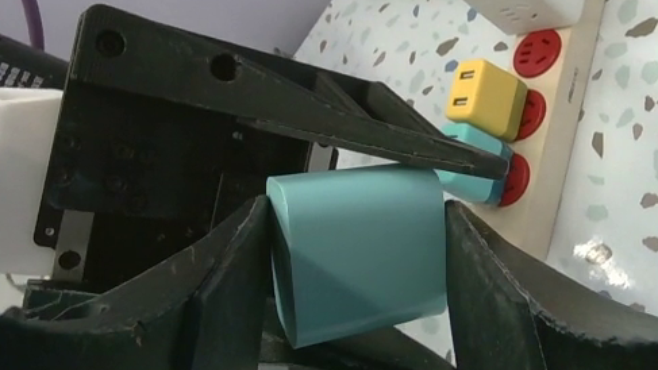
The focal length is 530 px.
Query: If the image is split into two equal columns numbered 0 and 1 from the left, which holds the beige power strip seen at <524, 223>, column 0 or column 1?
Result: Column 1.
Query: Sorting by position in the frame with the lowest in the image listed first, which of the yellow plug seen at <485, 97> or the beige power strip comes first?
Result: The beige power strip.
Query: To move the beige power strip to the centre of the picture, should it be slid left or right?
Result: Left.
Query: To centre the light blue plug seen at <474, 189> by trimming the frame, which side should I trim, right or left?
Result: Left.
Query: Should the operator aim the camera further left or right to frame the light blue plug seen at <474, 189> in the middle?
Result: Right.
